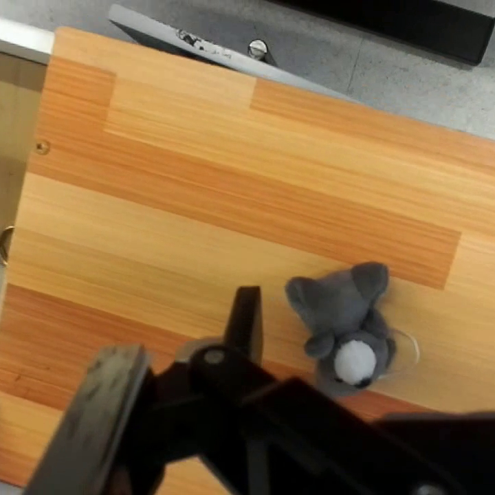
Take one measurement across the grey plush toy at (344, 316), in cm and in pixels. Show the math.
True span ≈ 5.8 cm
Edge pixels: (335, 271), (359, 391)
Span in the image = sqrt((359 - 335)^2 + (391 - 271)^2) = 122 px
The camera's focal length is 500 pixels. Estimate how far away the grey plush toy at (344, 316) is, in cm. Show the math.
Distance from the camera = focal length * true span / span in the image = 500 * 5.8 / 122 = 23.8 cm
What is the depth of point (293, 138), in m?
0.250
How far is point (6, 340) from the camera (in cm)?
27.0
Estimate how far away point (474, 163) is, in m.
0.241
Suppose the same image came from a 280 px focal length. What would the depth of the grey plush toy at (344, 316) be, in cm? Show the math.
Distance from the camera = focal length * true span / span in the image = 280 * 5.8 / 122 = 13.3 cm
